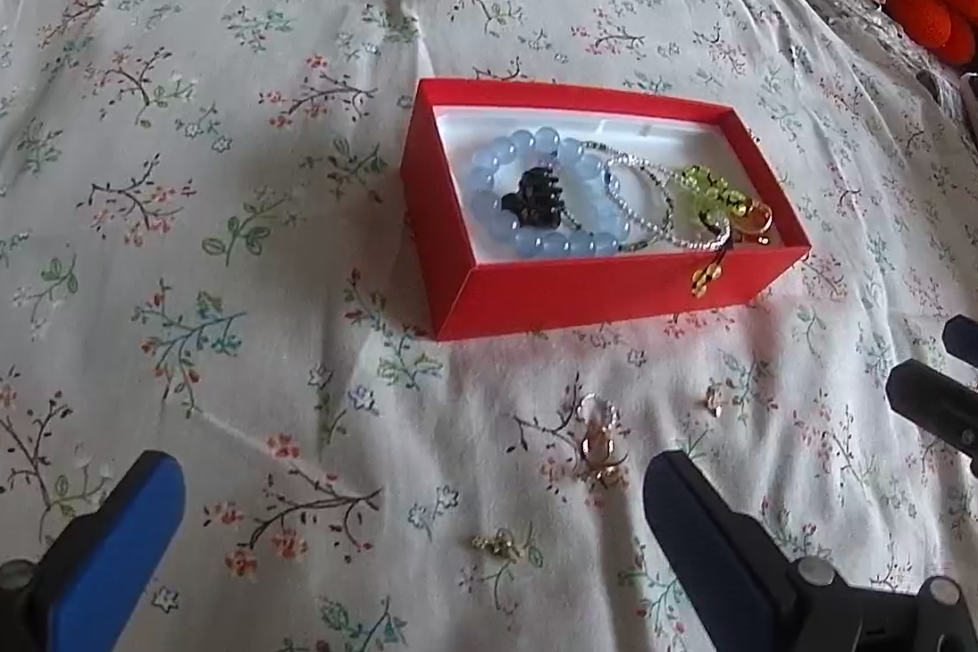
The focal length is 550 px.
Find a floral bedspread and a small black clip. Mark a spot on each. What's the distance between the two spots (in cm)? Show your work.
Floral bedspread: pixel (121, 170), depth: about 22.8 cm
Small black clip: pixel (534, 198), depth: about 19.6 cm
Offset in the image plane: about 18.2 cm
Depth offset = 22.8 - 19.6 = 3.2 cm
Straight-line distance = sqrt(offset in the image plane^2 + depth offset^2) = sqrt(18.2^2 + 3.2^2) = 18.5 cm
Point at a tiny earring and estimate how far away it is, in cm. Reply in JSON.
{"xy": [715, 399], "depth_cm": 22.0}
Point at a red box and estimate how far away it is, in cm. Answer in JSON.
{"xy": [599, 286], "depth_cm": 19.7}
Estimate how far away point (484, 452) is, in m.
0.20
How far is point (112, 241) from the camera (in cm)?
20.9
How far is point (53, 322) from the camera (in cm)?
19.1
